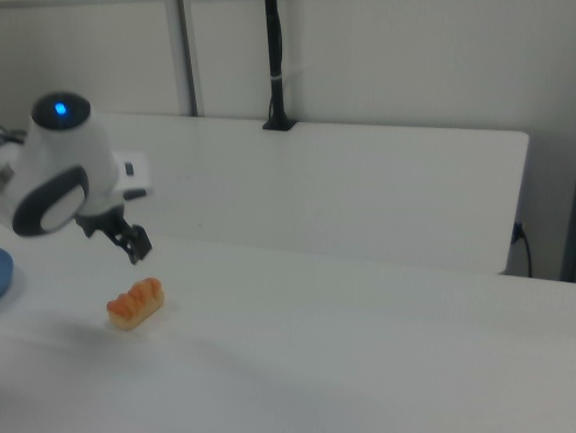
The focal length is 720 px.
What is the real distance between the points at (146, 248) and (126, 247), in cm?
3.1
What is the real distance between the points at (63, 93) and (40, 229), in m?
0.17
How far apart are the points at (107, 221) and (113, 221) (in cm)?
1.2
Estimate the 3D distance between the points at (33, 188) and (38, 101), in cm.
10.6
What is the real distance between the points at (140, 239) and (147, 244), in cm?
2.7
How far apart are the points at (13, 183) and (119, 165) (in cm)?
17.6
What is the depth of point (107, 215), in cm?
101.2
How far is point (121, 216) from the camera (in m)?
1.05
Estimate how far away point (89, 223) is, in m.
1.02
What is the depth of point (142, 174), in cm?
98.1
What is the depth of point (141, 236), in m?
1.06
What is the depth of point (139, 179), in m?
0.98
